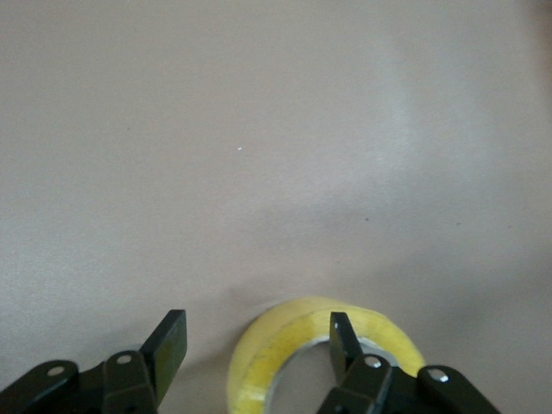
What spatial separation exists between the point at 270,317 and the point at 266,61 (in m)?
0.176

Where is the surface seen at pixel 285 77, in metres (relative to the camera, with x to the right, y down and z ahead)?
(0.005, -0.096, 0.241)

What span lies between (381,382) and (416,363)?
0.087 metres

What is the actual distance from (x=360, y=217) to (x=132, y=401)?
0.186 metres

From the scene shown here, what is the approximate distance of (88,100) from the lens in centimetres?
21.0

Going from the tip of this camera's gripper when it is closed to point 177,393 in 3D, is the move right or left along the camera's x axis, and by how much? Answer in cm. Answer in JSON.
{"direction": "left", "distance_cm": 5.0}

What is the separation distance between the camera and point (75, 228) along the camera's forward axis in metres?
0.198

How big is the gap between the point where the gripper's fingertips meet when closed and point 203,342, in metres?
0.057

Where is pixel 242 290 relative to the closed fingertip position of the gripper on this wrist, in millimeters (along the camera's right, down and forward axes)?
(-13, -11, 50)

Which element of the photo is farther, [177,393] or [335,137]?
[335,137]

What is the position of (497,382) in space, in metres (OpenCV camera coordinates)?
(0.158, 0.124, 0.240)

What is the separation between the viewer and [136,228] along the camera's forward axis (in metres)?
0.206

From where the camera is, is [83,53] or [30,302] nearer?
[30,302]

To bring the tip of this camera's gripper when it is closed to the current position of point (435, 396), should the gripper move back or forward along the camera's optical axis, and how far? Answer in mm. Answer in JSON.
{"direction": "back", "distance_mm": 69}

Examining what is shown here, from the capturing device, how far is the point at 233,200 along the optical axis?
0.221 m

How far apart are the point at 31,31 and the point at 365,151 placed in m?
0.232

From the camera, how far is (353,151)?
0.800 feet

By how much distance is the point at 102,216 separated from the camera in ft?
0.664

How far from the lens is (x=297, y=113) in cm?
23.9

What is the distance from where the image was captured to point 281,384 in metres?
0.209

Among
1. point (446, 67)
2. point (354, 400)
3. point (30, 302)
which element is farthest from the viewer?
point (446, 67)

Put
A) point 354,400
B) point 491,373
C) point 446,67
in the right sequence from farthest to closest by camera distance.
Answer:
point 446,67, point 491,373, point 354,400

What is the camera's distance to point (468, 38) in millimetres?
280

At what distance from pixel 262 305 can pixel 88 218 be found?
120 mm

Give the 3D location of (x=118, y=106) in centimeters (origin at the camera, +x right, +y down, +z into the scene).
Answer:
(-10.3, -6.7, 21.4)

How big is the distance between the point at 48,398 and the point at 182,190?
139 mm

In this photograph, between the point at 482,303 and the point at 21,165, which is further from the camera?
the point at 482,303
